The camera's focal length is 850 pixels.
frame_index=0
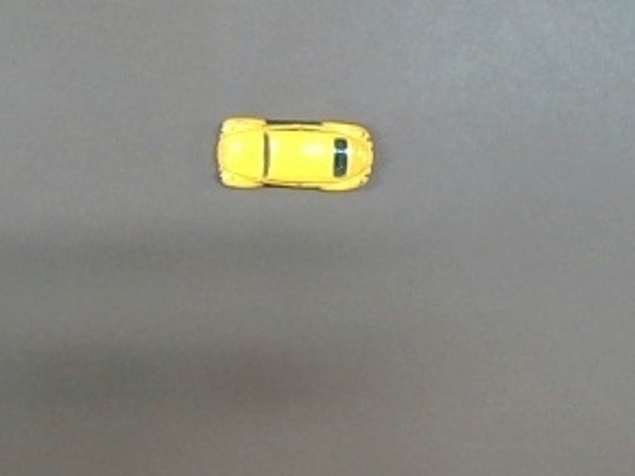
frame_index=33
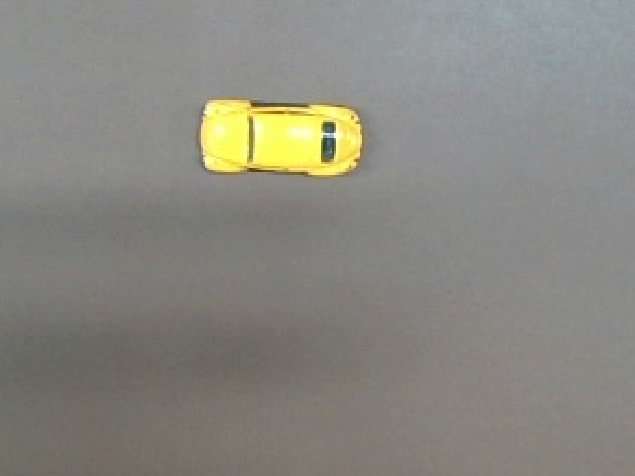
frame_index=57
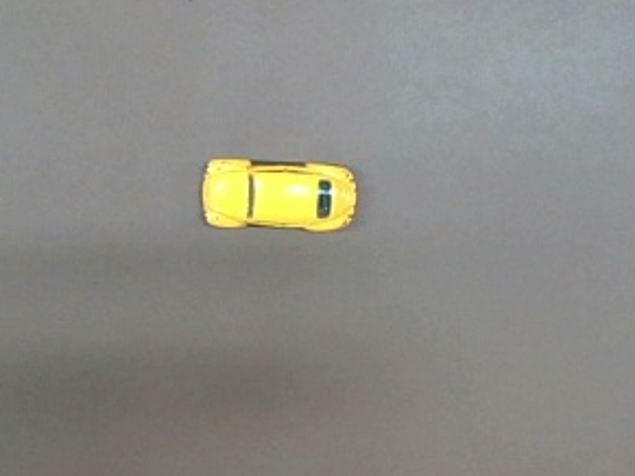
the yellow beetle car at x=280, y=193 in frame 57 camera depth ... 56.3 cm
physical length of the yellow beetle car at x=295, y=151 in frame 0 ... 10.5 cm
